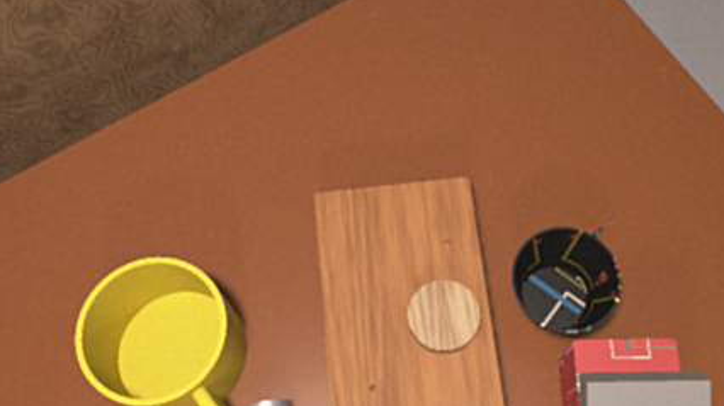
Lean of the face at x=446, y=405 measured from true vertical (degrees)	90 deg
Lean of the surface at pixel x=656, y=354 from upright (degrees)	90 deg
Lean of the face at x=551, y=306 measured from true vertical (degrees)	90 deg
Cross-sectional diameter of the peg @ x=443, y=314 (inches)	2.0 in
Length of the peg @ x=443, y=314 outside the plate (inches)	0.6 in
